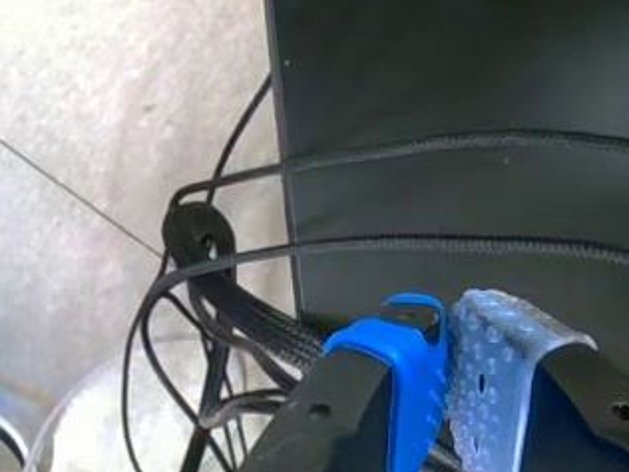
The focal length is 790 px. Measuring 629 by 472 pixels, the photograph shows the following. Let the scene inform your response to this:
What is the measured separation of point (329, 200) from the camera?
0.975 ft

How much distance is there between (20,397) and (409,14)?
76.7 centimetres

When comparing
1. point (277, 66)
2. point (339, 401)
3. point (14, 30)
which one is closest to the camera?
point (339, 401)

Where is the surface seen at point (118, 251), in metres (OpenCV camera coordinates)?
(-0.222, 0.020, 0.917)

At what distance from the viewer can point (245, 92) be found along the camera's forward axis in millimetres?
924

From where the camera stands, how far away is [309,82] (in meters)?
0.295

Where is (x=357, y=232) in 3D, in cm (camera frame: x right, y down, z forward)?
(1.7, -0.1, 29.9)

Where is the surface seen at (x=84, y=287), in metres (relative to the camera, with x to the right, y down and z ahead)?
(-0.260, 0.060, 0.915)

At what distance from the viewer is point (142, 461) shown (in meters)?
0.925

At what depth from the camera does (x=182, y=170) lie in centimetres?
92.0

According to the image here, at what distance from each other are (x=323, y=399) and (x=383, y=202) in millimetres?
212

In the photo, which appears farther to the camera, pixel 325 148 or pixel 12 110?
pixel 12 110

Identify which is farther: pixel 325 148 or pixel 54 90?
pixel 54 90

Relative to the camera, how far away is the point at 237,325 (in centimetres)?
30.8

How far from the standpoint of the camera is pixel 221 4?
3.003 ft

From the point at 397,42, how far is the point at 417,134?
0.035 meters

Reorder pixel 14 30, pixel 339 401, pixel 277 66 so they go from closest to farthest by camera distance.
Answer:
pixel 339 401
pixel 277 66
pixel 14 30

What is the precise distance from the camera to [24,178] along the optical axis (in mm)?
903

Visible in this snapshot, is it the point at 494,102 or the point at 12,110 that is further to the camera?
the point at 12,110

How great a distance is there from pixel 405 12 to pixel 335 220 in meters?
0.082

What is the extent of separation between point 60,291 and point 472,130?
711 mm

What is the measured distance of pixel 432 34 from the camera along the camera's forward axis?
299 mm

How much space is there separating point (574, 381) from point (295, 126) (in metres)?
0.217
